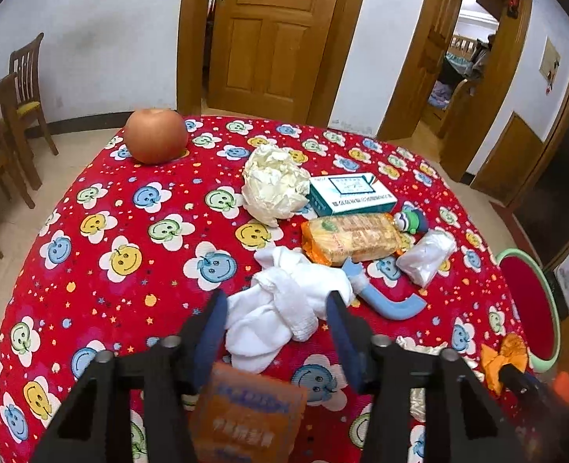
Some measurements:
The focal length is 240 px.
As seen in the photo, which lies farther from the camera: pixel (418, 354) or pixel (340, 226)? pixel (340, 226)
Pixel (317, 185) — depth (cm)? 22.2
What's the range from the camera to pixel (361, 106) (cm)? 131.7
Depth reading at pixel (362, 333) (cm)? 8.3
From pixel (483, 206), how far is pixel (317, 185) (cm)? 220.9
